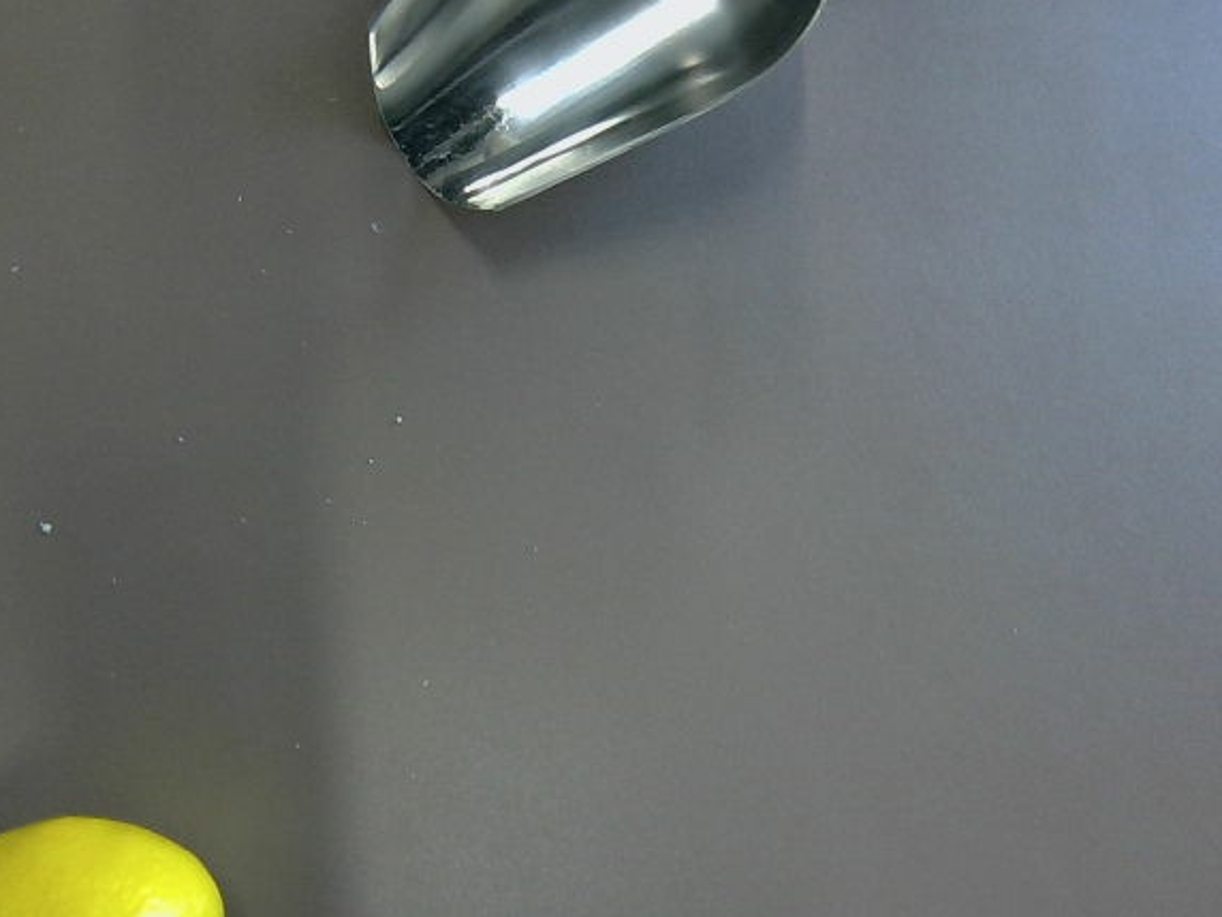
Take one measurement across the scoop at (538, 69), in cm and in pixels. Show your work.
Real size ≈ 12.0 cm
Opposite edges: (370, 69), (768, 69)
Apparent size = 768 − 370 = 398 px
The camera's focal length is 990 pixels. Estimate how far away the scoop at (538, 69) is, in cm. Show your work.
Distance from the camera = focal length × real size ÷ apparent size = 990 × 12.0 ÷ 398 = 29.8 cm
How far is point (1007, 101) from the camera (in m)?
0.326
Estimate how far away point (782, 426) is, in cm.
32.6
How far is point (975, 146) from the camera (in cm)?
32.6
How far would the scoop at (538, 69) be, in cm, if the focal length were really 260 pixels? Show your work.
Distance from the camera = focal length × real size ÷ apparent size = 260 × 12.0 ÷ 398 = 7.8 cm
